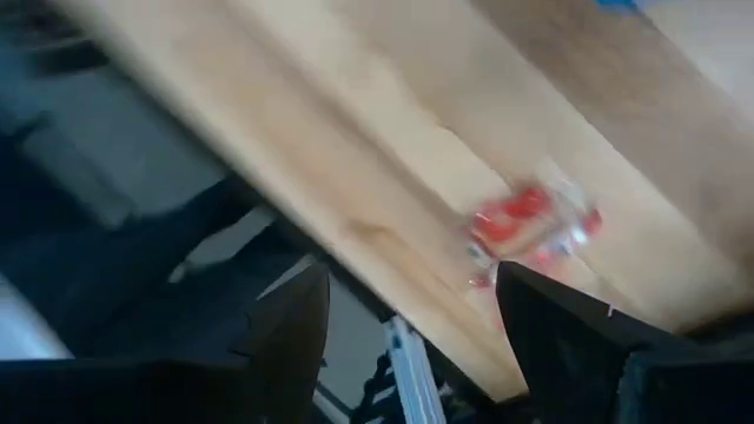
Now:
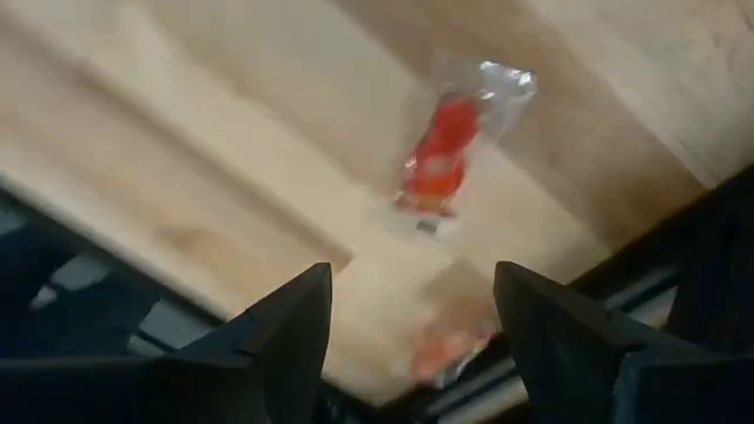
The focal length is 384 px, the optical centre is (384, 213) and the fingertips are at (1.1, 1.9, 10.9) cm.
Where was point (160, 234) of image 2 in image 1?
[352, 226]
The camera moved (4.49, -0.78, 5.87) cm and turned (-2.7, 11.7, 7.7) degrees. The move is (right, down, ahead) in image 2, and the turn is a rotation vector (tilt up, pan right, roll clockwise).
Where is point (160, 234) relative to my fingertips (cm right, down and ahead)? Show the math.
Same point in image 1: (352, 226)
Lens distortion: small
With the camera's turn undone = (352, 226) rotated by (2.7, -11.7, -7.7) degrees = (272, 218)
Disparity in x = 272 - 160 = 112 px
Pixels from centre = 272 - 384 = -112 px
Depth = (focal length · move right - pixels from centre · move ahead) / disparity = (384 · 4.49 - (-112) · 5.87) / 112 = (1724.16 - (-657.44)) / 112 = 2381.6 / 112 = 21.3 cm
Right of the camera = (x - centre x) · depth / focal length = (160 - 384) · 21.3 / 384 = -12.4 cm
Down from the camera = (y - centre y) · depth / focal length = (234 - 213) · 21.3 / 384 = 1.2 cm
From the fingertips = (right, down, depth) - fingertips = (-12.4, 1.2, 21.3) - (1.1, 1.9, 10.9) = (-13.5, -0.7, 10.4) cm
Between the fingers? no
